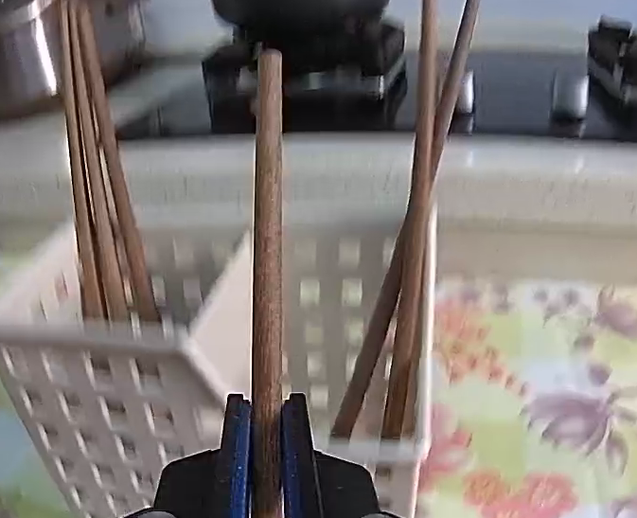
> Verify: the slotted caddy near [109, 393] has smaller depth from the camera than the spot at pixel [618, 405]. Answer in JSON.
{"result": true}
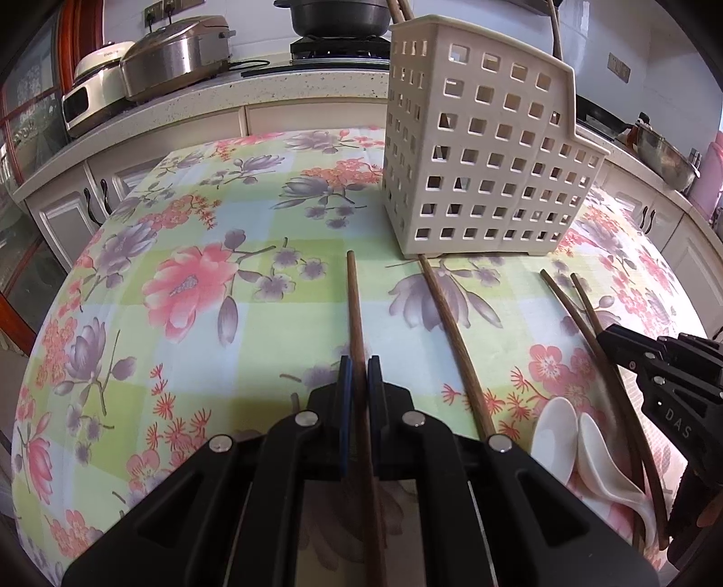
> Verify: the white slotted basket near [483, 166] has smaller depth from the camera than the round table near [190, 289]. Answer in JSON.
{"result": true}
